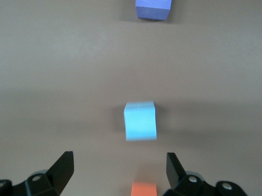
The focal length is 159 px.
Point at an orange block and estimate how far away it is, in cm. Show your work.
Location: (144, 189)
Edges: (131, 188), (156, 188)
Size in the image = 156 − 131 = 25 px
Real size ≈ 6.0 cm
Depth = focal length × real size / size in the image = 159 × 6.0 / 25 = 38.2 cm
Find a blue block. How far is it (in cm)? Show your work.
Location: (140, 121)
Edges: (124, 122), (155, 120)
Size in the image = √((155 − 124)² + (122 − 120)²) = 31 px
Real size ≈ 5.9 cm
Depth = focal length × real size / size in the image = 159 × 5.9 / 31 = 30.3 cm
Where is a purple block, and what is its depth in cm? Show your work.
Location: (152, 9)
Edges: (136, 10), (170, 10)
Size in the image = 170 − 136 = 34 px
Real size ≈ 6.0 cm
Depth = focal length × real size / size in the image = 159 × 6.0 / 34 = 28.1 cm
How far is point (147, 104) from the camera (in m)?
0.343
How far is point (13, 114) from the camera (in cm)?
37.8
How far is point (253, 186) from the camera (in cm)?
37.2
